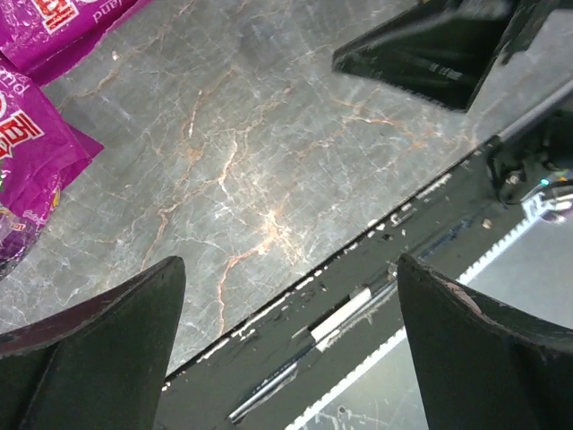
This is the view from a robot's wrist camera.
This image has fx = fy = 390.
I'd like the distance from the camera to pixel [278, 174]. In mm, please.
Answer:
306 mm.
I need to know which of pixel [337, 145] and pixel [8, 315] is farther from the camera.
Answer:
Pixel [337, 145].
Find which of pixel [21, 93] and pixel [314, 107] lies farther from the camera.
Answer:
Pixel [314, 107].
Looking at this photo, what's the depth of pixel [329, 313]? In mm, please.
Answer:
353 mm.
